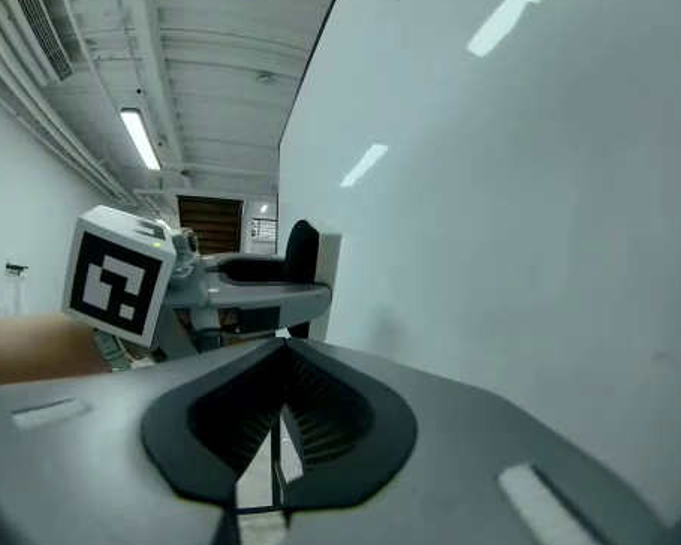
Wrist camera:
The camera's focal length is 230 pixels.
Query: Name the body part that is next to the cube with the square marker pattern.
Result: A person's arm
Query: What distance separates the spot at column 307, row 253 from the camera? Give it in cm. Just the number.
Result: 17.2
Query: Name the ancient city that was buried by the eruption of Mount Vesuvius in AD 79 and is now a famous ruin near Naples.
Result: The city was Pompeii.
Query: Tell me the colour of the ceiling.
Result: The ceiling is white.
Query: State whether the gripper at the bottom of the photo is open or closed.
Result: The gripper is closed, with its fingertips meeting.
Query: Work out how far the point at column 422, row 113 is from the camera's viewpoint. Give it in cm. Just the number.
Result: 15.9
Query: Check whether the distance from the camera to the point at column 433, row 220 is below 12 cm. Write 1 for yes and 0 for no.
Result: 0
